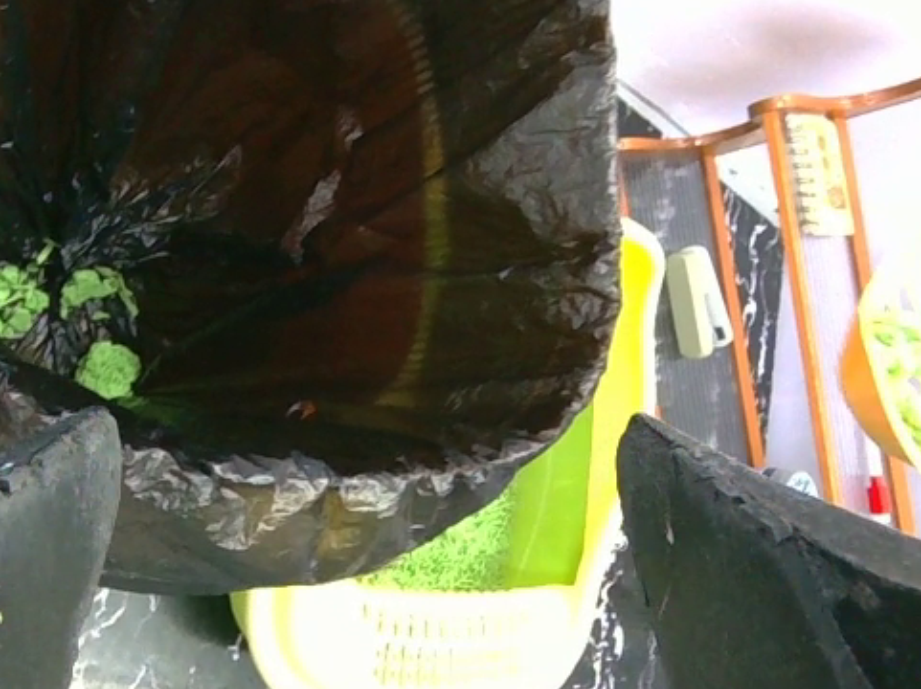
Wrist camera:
how much do we shift the wrist sideways to center the fingers on the black bag at pixel (223,73)
[A] 8.0 cm left
[B] 8.0 cm right
A
Approach-axis distance from fingertips to the black bag at pixel (223,73), please.
[A] 29.8 cm
[B] 10.4 cm
[C] 6.1 cm
[D] 17.6 cm
A
